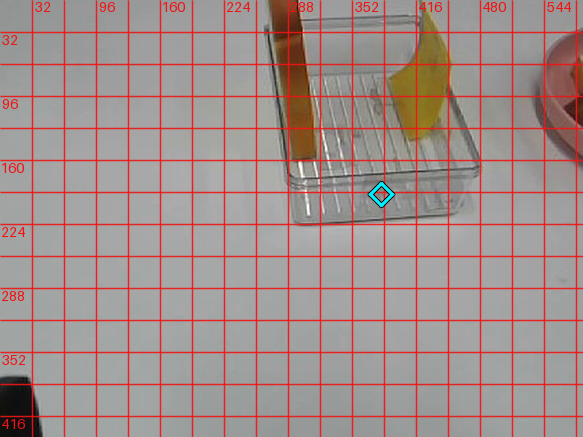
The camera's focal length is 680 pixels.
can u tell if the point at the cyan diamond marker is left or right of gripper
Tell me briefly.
Looks like right.
